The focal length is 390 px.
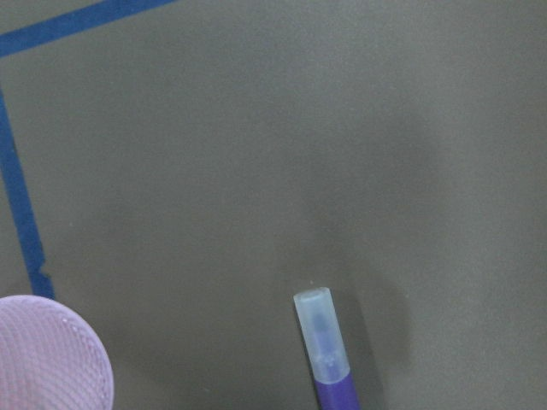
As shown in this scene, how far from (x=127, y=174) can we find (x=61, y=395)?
99mm

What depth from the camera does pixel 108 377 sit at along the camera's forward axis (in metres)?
0.175

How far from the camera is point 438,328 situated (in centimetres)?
17.1

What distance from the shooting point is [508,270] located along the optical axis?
16.9 cm

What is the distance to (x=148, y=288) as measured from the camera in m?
0.178

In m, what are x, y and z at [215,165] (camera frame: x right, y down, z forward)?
(-0.026, -0.017, 0.175)

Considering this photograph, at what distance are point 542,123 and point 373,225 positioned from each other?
8.3 cm

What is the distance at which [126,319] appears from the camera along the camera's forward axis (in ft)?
0.589

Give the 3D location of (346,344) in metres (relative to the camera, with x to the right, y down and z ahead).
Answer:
(0.032, 0.062, 0.174)

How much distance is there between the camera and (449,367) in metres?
0.171

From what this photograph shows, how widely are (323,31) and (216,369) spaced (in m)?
0.157

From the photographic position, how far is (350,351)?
0.570 feet

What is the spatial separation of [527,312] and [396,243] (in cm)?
6.3

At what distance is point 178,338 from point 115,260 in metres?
0.046

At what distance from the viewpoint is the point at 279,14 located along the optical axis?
0.172 metres

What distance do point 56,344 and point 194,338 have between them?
0.059m

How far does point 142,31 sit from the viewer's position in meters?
0.176

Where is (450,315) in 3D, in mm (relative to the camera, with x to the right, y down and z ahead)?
(77, 49, 170)
